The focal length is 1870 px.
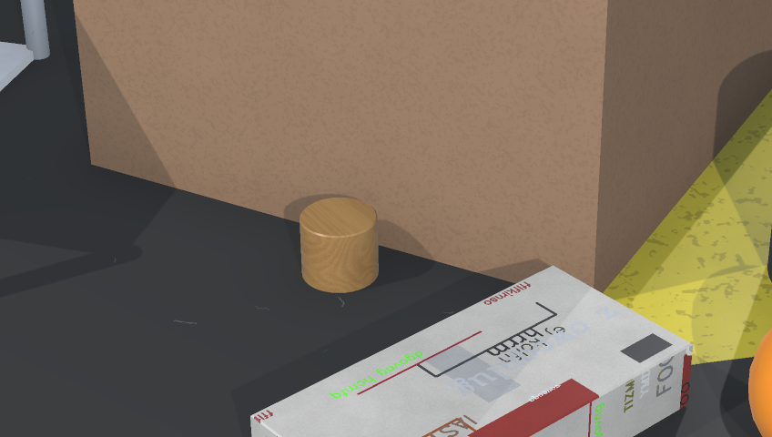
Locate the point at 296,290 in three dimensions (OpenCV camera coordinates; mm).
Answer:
(-44, 35, 919)

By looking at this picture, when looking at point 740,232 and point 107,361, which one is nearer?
point 107,361

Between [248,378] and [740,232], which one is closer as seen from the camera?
[248,378]

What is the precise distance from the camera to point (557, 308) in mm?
841

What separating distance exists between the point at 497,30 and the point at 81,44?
0.252 metres

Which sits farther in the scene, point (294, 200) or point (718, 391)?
point (294, 200)

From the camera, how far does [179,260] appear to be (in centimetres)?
94.4

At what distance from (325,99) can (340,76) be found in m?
0.018

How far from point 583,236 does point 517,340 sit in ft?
0.293

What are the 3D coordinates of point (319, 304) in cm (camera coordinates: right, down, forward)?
(-3.2, 4.2, 90.8)

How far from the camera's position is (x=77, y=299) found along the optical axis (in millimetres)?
915

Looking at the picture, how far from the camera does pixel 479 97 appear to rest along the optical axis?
88.0cm

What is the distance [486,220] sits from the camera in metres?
0.912

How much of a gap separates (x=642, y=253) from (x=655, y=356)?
0.142 metres

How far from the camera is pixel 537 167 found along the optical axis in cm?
88.2

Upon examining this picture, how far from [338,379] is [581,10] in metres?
0.196

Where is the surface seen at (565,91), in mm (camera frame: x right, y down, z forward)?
(82, -58, 854)

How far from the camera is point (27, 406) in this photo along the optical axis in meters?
0.841

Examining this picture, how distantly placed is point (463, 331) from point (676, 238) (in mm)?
177

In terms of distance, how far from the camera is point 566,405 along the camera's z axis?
30.64 inches

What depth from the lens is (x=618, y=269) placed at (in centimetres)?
92.5
